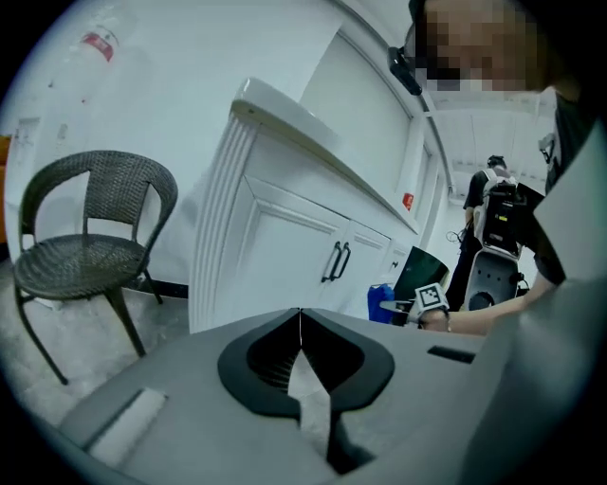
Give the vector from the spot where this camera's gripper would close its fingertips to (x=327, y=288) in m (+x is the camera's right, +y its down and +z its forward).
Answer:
(0.072, 0.105, 0.313)

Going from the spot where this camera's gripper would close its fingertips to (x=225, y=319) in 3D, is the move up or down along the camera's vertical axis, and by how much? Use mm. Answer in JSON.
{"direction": "down", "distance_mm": 133}

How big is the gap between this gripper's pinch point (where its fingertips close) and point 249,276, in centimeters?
20.7

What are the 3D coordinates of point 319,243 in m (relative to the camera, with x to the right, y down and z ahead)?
(0.043, 0.016, 0.350)

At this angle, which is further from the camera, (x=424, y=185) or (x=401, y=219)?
(x=424, y=185)

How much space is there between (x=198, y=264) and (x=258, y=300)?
157 millimetres

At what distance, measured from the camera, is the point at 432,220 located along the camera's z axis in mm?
2250

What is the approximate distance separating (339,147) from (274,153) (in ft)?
0.424

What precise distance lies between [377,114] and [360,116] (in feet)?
0.989

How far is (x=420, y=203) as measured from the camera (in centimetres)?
193.9

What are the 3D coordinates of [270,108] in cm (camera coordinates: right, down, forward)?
(-4.7, -19.4, 17.0)

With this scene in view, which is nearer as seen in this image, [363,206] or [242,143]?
[242,143]

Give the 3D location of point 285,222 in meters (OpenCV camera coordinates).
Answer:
(-0.034, -0.031, 0.286)

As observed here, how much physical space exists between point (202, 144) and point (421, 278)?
1511mm

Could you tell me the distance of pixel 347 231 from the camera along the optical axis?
0.388 meters

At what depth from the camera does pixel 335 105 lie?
0.878 m

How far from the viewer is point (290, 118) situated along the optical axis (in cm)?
19.1

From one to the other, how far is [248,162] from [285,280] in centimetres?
26.1

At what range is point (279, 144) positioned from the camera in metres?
0.228

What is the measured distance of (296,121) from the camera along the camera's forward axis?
0.197 m

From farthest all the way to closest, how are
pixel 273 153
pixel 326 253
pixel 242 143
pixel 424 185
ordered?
pixel 424 185
pixel 326 253
pixel 273 153
pixel 242 143

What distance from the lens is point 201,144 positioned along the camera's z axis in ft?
1.723

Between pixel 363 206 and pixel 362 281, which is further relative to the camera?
pixel 362 281

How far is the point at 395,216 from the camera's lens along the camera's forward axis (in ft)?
1.669

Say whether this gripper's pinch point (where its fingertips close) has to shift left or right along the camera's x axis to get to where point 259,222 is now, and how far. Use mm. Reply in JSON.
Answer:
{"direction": "left", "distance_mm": 86}

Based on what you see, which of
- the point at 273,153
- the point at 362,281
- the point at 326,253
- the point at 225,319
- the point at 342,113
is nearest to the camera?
the point at 273,153

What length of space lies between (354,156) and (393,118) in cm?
181.6
